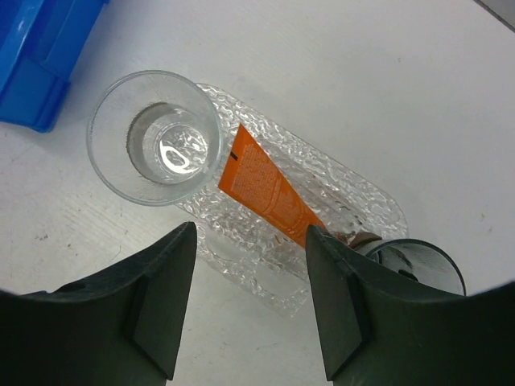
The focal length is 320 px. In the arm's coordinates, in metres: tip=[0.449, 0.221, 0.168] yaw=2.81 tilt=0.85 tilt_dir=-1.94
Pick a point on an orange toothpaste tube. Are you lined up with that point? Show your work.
Orange toothpaste tube: at (253, 180)
Where the gripper would land if it went straight down: (243, 208)
Gap right in the picture ~ 0.004 m
Gap up in the picture ~ 0.025 m
Picture right, in the arm's axes = (cos(yaw), sin(yaw)) = (cos(2.81), sin(2.81)) = (-0.946, 0.326)
Picture up, in the arm's axes = (-sin(yaw), cos(yaw)) = (-0.326, -0.946)
Move = gap right * picture right + gap up * picture up = 0.004 * (-0.946, 0.326) + 0.025 * (-0.326, -0.946) = (-0.012, -0.022) m
Target = tip + move = (0.449, 0.221) + (-0.012, -0.022) = (0.437, 0.199) m
Distance to move = sqrt((-0.012)**2 + (-0.022)**2) = 0.025 m
Lined up (within 0.02 m)? 0.025 >= 0.02, so no
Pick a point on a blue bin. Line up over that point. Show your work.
Blue bin: at (43, 32)
Where the gripper would land if it went straight down: (243, 208)
Gap right in the picture ~ -0.150 m
Gap up in the picture ~ 0.134 m
Picture right, in the arm's axes = (cos(yaw), sin(yaw)) = (cos(2.81), sin(2.81)) = (-0.946, 0.326)
Picture up, in the arm's axes = (-sin(yaw), cos(yaw)) = (-0.326, -0.946)
Move = gap right * picture right + gap up * picture up = -0.150 * (-0.946, 0.326) + 0.134 * (-0.326, -0.946) = (0.098, -0.176) m
Target = tip + move = (0.449, 0.221) + (0.098, -0.176) = (0.547, 0.045) m
Distance to move = sqrt(0.098**2 + (-0.176)**2) = 0.201 m
Lined up to begin with (within 0.02 m)? 0.201 >= 0.02, so no
